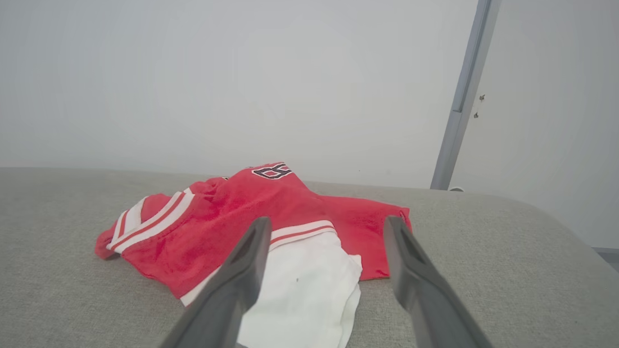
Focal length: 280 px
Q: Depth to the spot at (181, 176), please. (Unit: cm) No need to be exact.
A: 45 cm
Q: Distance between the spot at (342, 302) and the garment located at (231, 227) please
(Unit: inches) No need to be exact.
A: 5 in
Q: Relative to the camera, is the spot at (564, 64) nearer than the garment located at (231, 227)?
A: no
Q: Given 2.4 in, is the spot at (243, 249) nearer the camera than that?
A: no
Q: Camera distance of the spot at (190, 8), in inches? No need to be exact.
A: 20 in
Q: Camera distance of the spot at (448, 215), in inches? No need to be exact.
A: 14 in
